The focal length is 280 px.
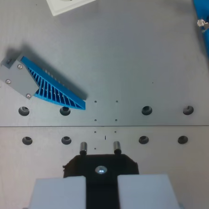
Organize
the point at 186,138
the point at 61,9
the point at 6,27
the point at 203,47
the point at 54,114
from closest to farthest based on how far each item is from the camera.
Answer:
the point at 61,9, the point at 6,27, the point at 203,47, the point at 54,114, the point at 186,138

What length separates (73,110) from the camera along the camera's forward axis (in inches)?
18.84

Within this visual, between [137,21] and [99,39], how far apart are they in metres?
0.061

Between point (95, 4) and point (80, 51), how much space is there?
7.1cm

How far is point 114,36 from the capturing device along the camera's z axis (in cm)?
42.5

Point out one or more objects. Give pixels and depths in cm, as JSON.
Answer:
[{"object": "grey end block", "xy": [20, 79], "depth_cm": 40.5}, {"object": "white socket", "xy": [70, 1], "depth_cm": 35.1}, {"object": "grey metal plate", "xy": [140, 63], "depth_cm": 44.6}]

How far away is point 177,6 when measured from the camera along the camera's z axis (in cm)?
41.2

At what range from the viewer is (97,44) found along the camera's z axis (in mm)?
429

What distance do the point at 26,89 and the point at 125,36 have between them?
168 millimetres

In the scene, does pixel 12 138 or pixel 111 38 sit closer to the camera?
pixel 111 38

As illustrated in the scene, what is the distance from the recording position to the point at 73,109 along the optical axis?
0.478 m

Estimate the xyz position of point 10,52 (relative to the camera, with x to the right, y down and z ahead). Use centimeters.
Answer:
(-14.3, -7.9, 42.6)

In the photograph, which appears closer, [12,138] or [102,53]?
[102,53]

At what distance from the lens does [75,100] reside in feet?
1.446

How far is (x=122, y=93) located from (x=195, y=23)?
0.498 feet

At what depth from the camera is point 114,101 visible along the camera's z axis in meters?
0.475

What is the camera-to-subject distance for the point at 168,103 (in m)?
0.482

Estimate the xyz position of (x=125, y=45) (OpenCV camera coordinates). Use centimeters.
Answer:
(3.2, -9.0, 43.3)
